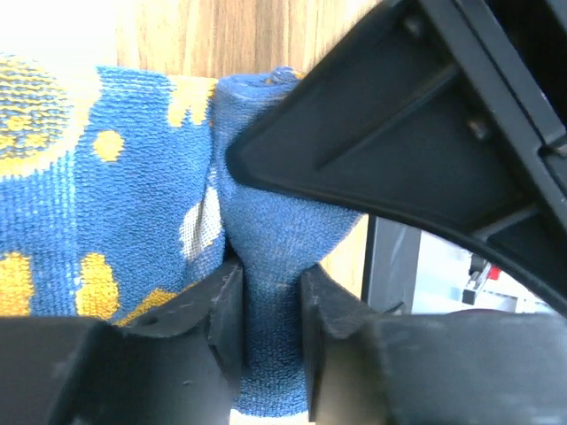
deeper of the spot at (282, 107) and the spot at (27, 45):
the spot at (282, 107)
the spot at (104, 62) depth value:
9.6 cm
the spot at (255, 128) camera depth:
11.1 cm
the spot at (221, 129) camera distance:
11.7 cm
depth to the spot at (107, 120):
9.4 cm
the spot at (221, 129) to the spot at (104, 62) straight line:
3.9 cm
